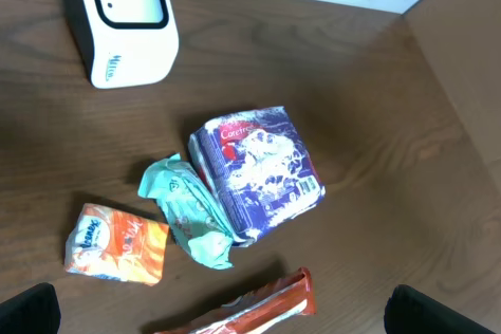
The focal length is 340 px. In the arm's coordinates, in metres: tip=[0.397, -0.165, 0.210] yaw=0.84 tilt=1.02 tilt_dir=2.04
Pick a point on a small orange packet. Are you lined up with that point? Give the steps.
Small orange packet: pixel (115, 245)
Spot straight below the gripper: (76, 331)
Offset right in the image ≈ 0.012 m
Offset up in the image ≈ 0.062 m
Image right, in the arm's axes = (cos(yaw), sin(yaw)) = (cos(0.84), sin(0.84)) = (0.667, 0.745)
Image up, in the arm's axes = (-sin(yaw), cos(yaw)) = (-0.745, 0.667)
Move = offset right × image right + offset up × image up = 0.012 × (0.667, 0.745) + 0.062 × (-0.745, 0.667) = (-0.038, 0.050) m
New position = tip + move = (0.397, -0.165) + (-0.038, 0.050) = (0.359, -0.115) m
Length of the move = √((-0.038)² + 0.050²) = 0.063 m
Lined up (within 0.02 m)? 0.063 ≥ 0.02, so no
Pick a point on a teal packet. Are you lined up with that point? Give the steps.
Teal packet: pixel (171, 185)
Spot straight below the gripper: (76, 331)
Offset right in the image ≈ 0.049 m
Offset up in the image ≈ 0.118 m
Image right, in the arm's axes = (cos(yaw), sin(yaw)) = (cos(0.84), sin(0.84)) = (0.667, 0.745)
Image up, in the arm's axes = (-sin(yaw), cos(yaw)) = (-0.745, 0.667)
Move = offset right × image right + offset up × image up = 0.049 × (0.667, 0.745) + 0.118 × (-0.745, 0.667) = (-0.055, 0.115) m
New position = tip + move = (0.397, -0.165) + (-0.055, 0.115) = (0.342, -0.050) m
Length of the move = √((-0.055)² + 0.115²) = 0.127 m
Lined up (within 0.02 m)? 0.127 ≥ 0.02, so no
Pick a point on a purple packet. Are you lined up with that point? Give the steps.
Purple packet: pixel (249, 154)
Spot straight below the gripper: (76, 331)
Offset right in the image ≈ 0.118 m
Offset up in the image ≈ 0.159 m
Image right, in the arm's axes = (cos(yaw), sin(yaw)) = (cos(0.84), sin(0.84)) = (0.667, 0.745)
Image up, in the arm's axes = (-sin(yaw), cos(yaw)) = (-0.745, 0.667)
Move = offset right × image right + offset up × image up = 0.118 × (0.667, 0.745) + 0.159 × (-0.745, 0.667) = (-0.040, 0.194) m
New position = tip + move = (0.397, -0.165) + (-0.040, 0.194) = (0.357, 0.029) m
Length of the move = √((-0.040)² + 0.194²) = 0.198 m
Lined up (within 0.02 m)? 0.198 ≥ 0.02, so no
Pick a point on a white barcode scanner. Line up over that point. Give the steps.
White barcode scanner: pixel (123, 21)
Spot straight below the gripper: (76, 331)
Offset right in the image ≈ -0.021 m (measured parallel to the ground, though from here the point appears right of the landing spot)
Offset up in the image ≈ 0.254 m
Image right, in the arm's axes = (cos(yaw), sin(yaw)) = (cos(0.84), sin(0.84)) = (0.667, 0.745)
Image up, in the arm's axes = (-sin(yaw), cos(yaw)) = (-0.745, 0.667)
Move = offset right × image right + offset up × image up = -0.021 × (0.667, 0.745) + 0.254 × (-0.745, 0.667) = (-0.203, 0.154) m
New position = tip + move = (0.397, -0.165) + (-0.203, 0.154) = (0.194, -0.011) m
Length of the move = √((-0.203)² + 0.154²) = 0.255 m
Already lined up (within 0.02 m)? 0.255 ≥ 0.02, so no
